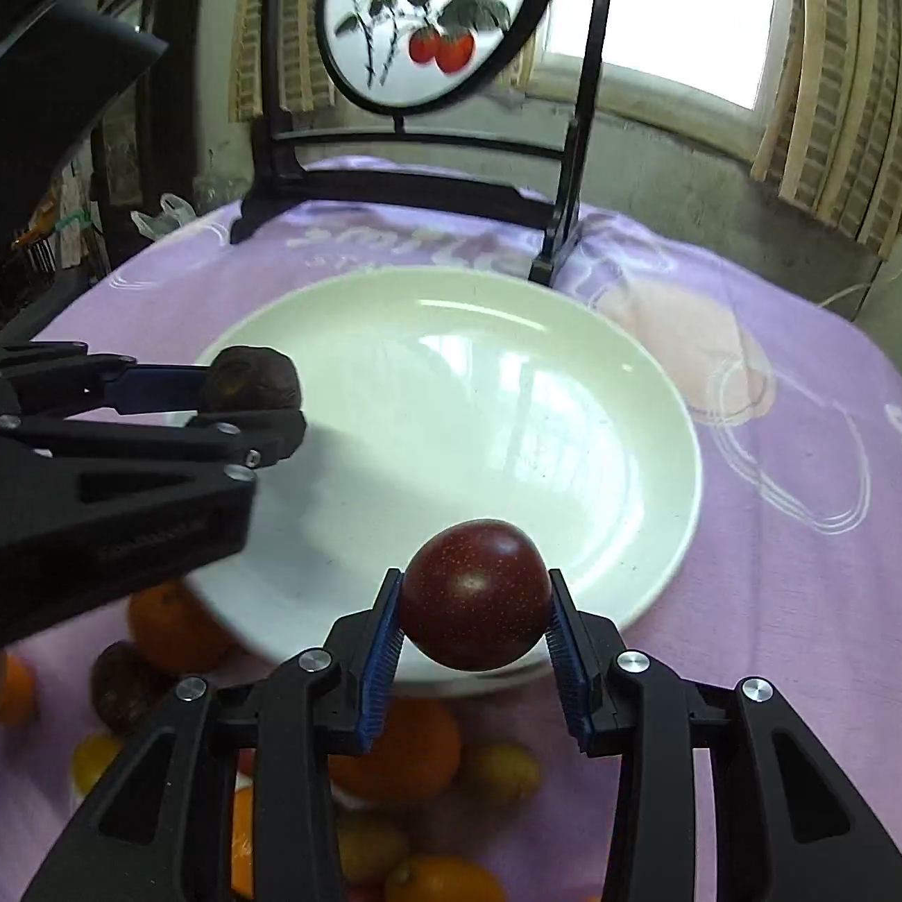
Ignore everything else; how wide is the dark brown fruit seen at x=474, y=593? Give it in cm. No need to be exact. Digits only.
4
Would you say the dark brown fruit seen at x=474, y=593 or the white oval plate is farther from the camera?
white oval plate
Distance, the small orange fruit seen at x=413, y=759 to the white oval plate seen at x=459, y=396? Give it in cm. No need to be exact. Digits only.
17
